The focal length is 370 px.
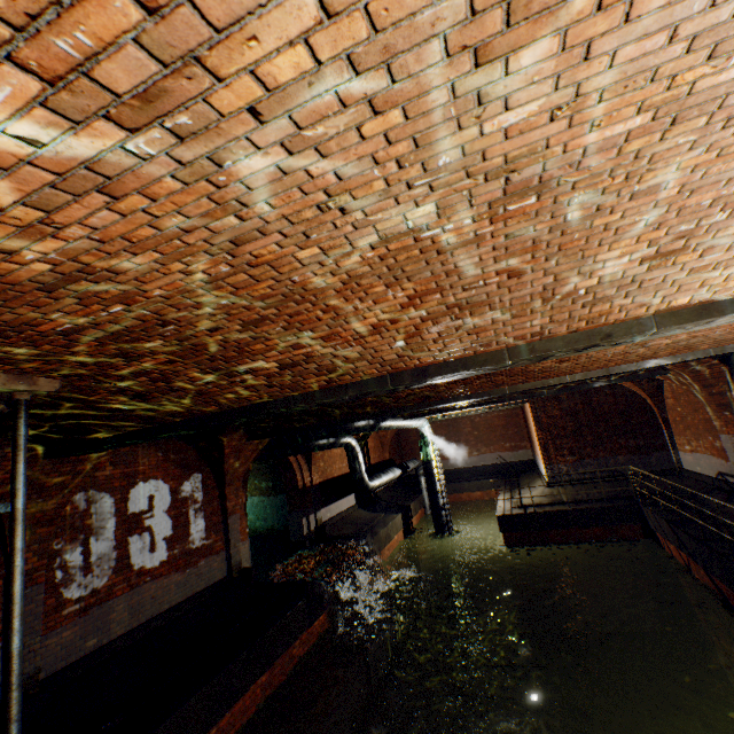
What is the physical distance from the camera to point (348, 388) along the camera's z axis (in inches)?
167

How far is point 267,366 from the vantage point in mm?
3676

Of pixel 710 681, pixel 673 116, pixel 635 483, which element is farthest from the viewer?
pixel 635 483

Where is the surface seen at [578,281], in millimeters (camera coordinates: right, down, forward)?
(1563, -631, 2711)

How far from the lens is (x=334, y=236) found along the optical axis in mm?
1854

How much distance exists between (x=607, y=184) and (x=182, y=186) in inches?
74.6

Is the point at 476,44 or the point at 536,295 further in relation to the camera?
the point at 536,295

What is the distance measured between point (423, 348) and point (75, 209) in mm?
2782

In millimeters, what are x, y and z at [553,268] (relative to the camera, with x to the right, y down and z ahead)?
(1284, -676, 2529)

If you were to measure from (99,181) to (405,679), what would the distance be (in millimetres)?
16800

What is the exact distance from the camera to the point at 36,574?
6297 millimetres

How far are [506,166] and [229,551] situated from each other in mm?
11677

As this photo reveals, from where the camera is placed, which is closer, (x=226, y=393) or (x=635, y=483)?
(x=226, y=393)

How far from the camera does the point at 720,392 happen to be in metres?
10.7

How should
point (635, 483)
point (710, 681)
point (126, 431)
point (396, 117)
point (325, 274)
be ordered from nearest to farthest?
point (396, 117) → point (325, 274) → point (126, 431) → point (710, 681) → point (635, 483)

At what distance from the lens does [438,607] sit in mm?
18094

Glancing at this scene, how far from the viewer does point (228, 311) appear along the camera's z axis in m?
2.54

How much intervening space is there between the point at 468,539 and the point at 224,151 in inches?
1074

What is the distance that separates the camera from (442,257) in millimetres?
2240

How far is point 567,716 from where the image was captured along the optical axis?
36.2 feet

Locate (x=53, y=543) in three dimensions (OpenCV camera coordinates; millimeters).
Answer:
(-5813, 3262, 6801)

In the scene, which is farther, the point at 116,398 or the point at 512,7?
the point at 116,398

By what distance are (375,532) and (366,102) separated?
1607cm
